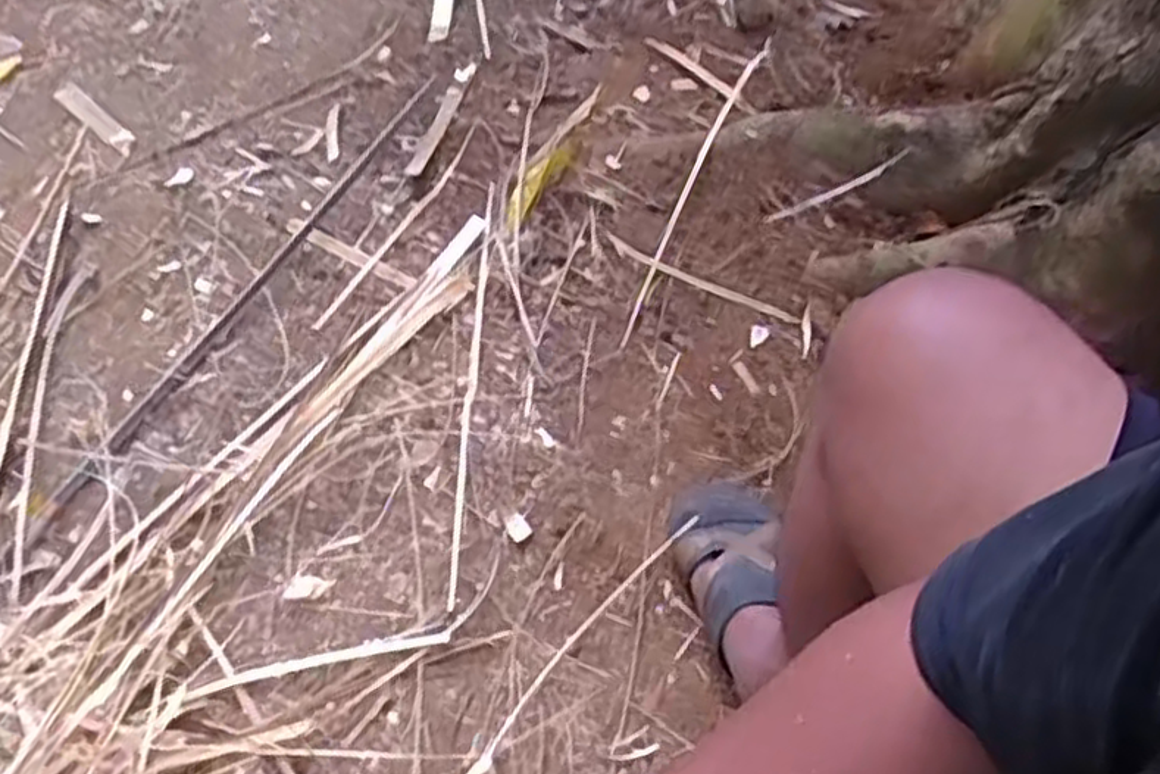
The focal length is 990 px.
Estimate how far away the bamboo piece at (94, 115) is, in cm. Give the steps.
Opposite edges: (59, 87), (130, 151)
Real span ≈ 11.6 cm
Span in the image = √((130 - 59)² + (151 - 87)²) = 96 px
Depth = focal length · real span / span in the image = 990 · 11.6 / 96 = 119.6 cm
